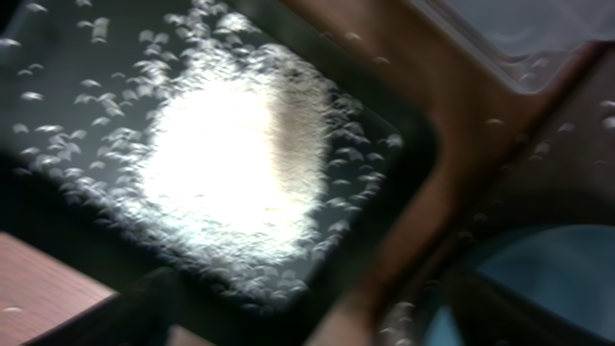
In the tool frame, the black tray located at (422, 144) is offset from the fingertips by 7 cm to the right, 0 cm up and 12 cm forward.
